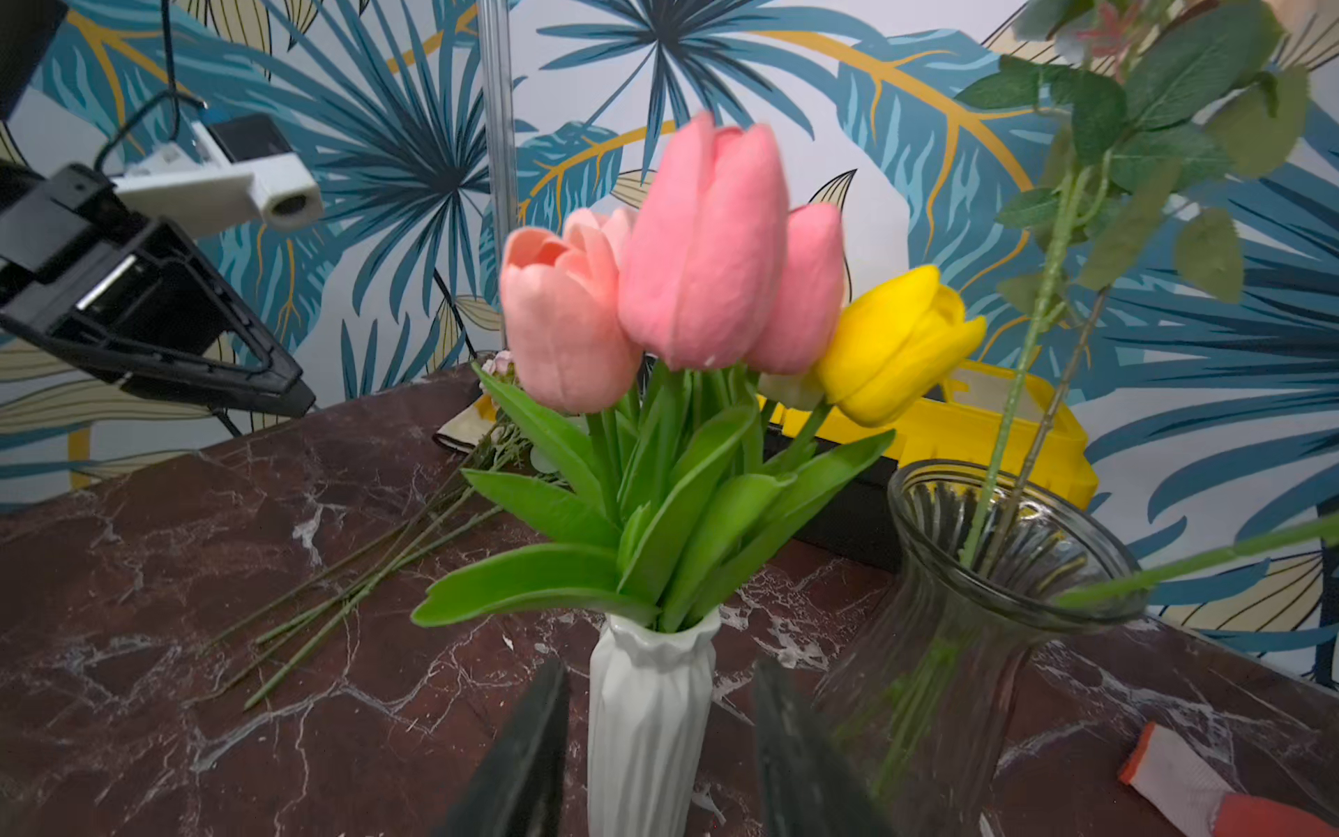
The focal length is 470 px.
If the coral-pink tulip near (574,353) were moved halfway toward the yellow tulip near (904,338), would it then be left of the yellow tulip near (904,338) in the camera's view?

yes

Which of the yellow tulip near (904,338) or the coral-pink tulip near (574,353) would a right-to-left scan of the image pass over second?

the coral-pink tulip

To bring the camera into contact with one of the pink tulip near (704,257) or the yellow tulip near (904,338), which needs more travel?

the yellow tulip

